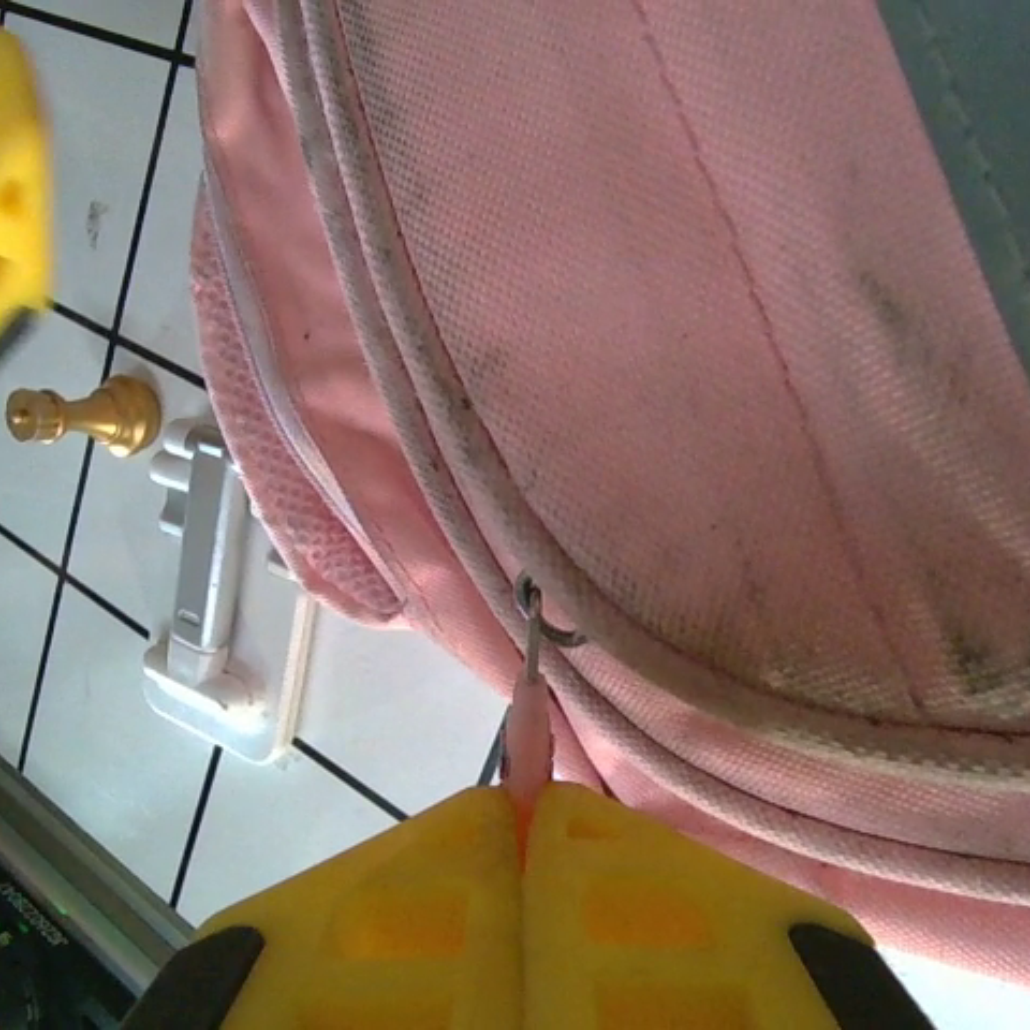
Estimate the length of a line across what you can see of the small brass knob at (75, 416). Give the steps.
Physical size ≈ 4.9 cm
Edge pixels: (7, 416), (159, 416)
Size in pixels = 159 − 7 = 152 px
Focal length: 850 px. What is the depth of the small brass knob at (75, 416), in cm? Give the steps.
Distance = focal length × physical size ÷ size in pixels = 850 × 4.9 ÷ 152 = 27.4 cm
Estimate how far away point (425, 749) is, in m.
0.267
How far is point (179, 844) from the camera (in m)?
0.327
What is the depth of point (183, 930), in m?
0.331
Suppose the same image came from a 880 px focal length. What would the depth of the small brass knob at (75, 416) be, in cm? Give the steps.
Distance = focal length × physical size ÷ size in pixels = 880 × 4.9 ÷ 152 = 28.4 cm
